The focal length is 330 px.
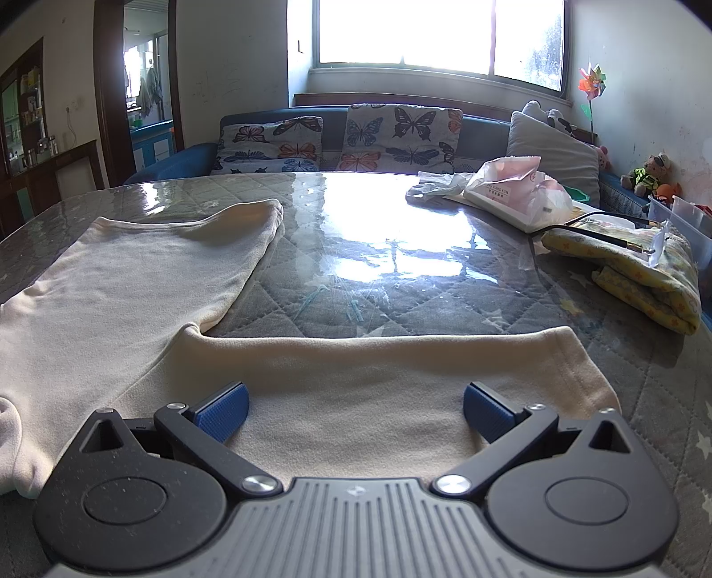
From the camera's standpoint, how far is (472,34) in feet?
6.06

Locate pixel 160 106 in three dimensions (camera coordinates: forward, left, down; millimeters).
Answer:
(3139, 2516, -2576)

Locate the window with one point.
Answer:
(436, 31)

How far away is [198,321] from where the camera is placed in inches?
7.45

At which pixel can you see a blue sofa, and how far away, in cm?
[187, 164], 145.1 cm

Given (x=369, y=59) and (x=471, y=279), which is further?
(x=369, y=59)

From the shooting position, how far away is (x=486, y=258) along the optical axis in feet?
0.92

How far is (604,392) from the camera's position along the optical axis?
0.13m

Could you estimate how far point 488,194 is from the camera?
36.3 centimetres

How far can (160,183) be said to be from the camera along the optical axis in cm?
53.3

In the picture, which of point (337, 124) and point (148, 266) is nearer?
point (148, 266)

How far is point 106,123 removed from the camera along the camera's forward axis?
1.81 meters

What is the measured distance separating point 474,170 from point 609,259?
162.3cm

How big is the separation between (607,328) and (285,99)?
208.3 cm

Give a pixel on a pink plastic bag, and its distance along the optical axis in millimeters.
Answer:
(516, 187), 325 millimeters

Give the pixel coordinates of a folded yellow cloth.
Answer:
(641, 266)

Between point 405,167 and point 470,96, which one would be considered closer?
point 405,167

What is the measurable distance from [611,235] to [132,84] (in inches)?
178.90

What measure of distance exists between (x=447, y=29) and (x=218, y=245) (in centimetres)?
279.0

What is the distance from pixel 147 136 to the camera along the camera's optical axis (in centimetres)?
260.6

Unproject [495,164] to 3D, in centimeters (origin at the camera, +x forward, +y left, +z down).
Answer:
(37.1, -18.0, -18.2)

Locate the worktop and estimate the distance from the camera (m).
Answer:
(400,266), 0.266 m
